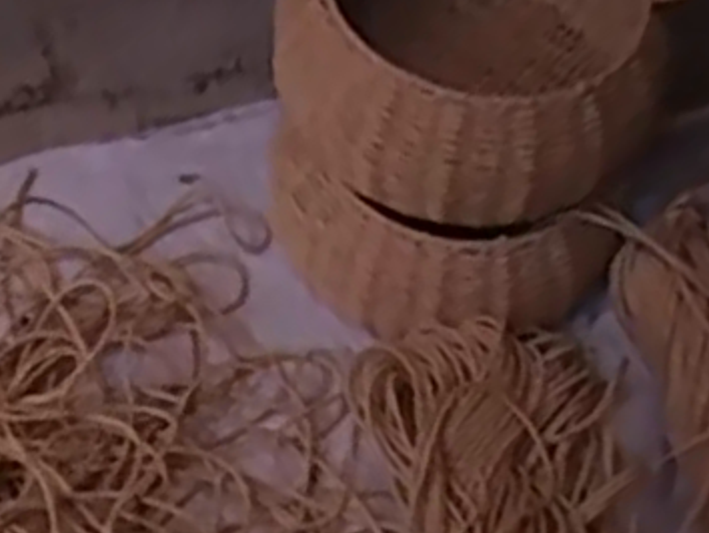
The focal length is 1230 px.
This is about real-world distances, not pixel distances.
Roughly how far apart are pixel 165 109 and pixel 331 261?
1.058ft

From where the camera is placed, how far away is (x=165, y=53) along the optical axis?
49.73 inches

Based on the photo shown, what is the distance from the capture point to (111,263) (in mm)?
1114

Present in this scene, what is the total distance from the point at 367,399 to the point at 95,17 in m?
0.489

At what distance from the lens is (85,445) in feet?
3.264

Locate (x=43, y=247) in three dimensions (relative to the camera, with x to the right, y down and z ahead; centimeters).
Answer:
(-28.6, -1.8, 111.9)

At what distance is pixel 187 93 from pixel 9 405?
0.443m

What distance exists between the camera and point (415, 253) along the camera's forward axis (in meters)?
1.050

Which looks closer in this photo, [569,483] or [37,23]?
[569,483]

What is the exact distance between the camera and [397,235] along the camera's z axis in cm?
104.4

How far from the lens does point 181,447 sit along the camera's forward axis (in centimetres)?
99.6

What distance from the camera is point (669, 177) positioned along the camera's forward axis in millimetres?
1208

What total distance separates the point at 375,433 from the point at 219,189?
1.152 ft

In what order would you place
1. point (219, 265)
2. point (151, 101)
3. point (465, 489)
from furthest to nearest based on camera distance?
point (151, 101)
point (219, 265)
point (465, 489)

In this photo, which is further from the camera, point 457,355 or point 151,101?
point 151,101

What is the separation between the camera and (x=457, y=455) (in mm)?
968

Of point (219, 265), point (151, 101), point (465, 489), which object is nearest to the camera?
point (465, 489)

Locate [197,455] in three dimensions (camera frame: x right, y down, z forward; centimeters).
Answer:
(-12.9, 15.5, 99.4)

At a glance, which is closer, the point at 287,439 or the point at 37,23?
the point at 287,439

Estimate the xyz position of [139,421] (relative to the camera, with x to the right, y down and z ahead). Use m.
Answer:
(-0.177, 0.127, 0.998)

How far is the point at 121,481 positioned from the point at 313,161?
12.34 inches

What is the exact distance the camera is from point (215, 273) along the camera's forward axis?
3.724ft

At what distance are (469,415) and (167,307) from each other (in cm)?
28.5
